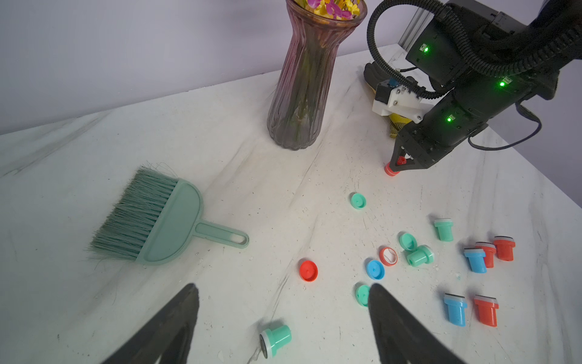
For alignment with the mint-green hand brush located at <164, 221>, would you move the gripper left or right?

left

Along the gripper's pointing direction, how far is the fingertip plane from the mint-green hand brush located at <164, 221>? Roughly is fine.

around 17 centimeters

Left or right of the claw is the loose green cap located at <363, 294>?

right

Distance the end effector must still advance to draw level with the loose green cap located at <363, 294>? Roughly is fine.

around 13 centimeters

